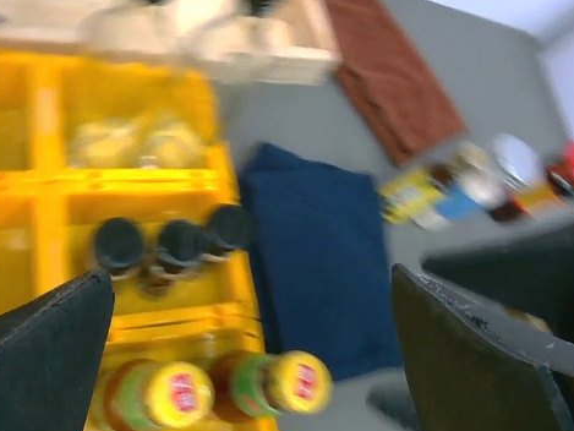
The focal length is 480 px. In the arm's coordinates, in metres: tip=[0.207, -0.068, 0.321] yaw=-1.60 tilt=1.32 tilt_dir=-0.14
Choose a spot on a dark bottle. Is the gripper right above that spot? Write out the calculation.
Dark bottle: at (181, 244)
Going straight down, the gripper lands at: (129, 360)
Gap right in the image ≈ 0.030 m
Gap up in the image ≈ 0.086 m
Image right, in the arm's axes = (cos(yaw), sin(yaw)) = (cos(-1.60), sin(-1.60)) = (-0.029, -1.000)
Image up, in the arm's axes = (-sin(yaw), cos(yaw)) = (1.000, -0.029)
Move = gap right · image right + gap up · image up = 0.030 · (-0.029, -1.000) + 0.086 · (1.000, -0.029) = (0.085, -0.032) m
Target = tip + move = (0.207, -0.068) + (0.085, -0.032) = (0.292, -0.100) m
Length of the move = √(0.085² + (-0.032)²) = 0.091 m
Lined up (within 0.02 m)? 0.091 ≥ 0.02, so no
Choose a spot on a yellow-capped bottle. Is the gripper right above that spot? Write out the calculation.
Yellow-capped bottle: at (257, 385)
Going straight down, the gripper lands at: (129, 360)
Gap right in the image ≈ 0.072 m
Gap up in the image ≈ -0.017 m
Image right, in the arm's axes = (cos(yaw), sin(yaw)) = (cos(-1.60), sin(-1.60)) = (-0.029, -1.000)
Image up, in the arm's axes = (-sin(yaw), cos(yaw)) = (1.000, -0.029)
Move = gap right · image right + gap up · image up = 0.072 · (-0.029, -1.000) + (-0.017) · (1.000, -0.029) = (-0.019, -0.072) m
Target = tip + move = (0.207, -0.068) + (-0.019, -0.072) = (0.188, -0.140) m
Length of the move = √((-0.019)² + (-0.072)²) = 0.074 m
Lined up (within 0.02 m)? 0.074 ≥ 0.02, so no
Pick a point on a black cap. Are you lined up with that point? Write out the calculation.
Black cap: at (119, 244)
Going straight down, the gripper lands at: (129, 360)
Gap right in the image ≈ -0.016 m
Gap up in the image ≈ 0.080 m
Image right, in the arm's axes = (cos(yaw), sin(yaw)) = (cos(-1.60), sin(-1.60)) = (-0.029, -1.000)
Image up, in the arm's axes = (-sin(yaw), cos(yaw)) = (1.000, -0.029)
Move = gap right · image right + gap up · image up = -0.016 · (-0.029, -1.000) + 0.080 · (1.000, -0.029) = (0.080, 0.014) m
Target = tip + move = (0.207, -0.068) + (0.080, 0.014) = (0.287, -0.054) m
Length of the move = √(0.080² + 0.014²) = 0.081 m
Lined up (within 0.02 m)? 0.081 ≥ 0.02, so no
